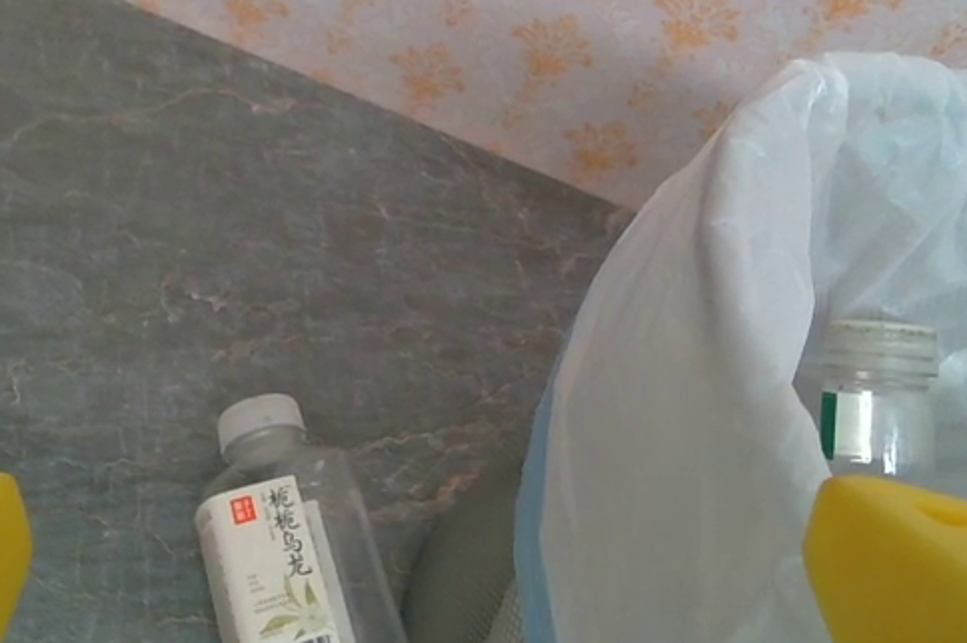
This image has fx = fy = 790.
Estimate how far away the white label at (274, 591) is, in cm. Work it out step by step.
Real size ≈ 5.0 cm
Edge pixels: (217, 606), (337, 575)
Apparent size = √((337 − 217)² + (606 − 575)²) = 124 px
Distance from the camera = focal length × real size ÷ apparent size = 790 × 5.0 ÷ 124 = 31.9 cm
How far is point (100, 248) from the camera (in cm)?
44.1
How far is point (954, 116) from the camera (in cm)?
26.8
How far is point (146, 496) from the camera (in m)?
0.367
